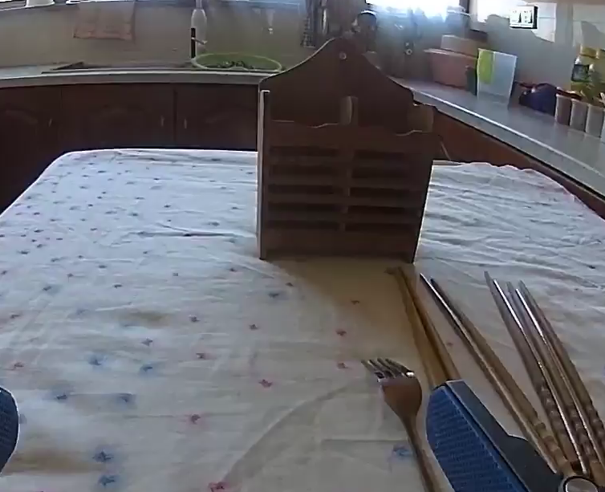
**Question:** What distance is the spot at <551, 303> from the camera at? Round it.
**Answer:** Approx. 40 cm.

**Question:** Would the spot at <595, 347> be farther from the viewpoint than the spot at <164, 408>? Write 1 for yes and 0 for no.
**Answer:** 1

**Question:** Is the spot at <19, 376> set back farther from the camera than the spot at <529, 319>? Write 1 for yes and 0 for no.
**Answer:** 0

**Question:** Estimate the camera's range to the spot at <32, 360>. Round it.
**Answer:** Approx. 26 cm.

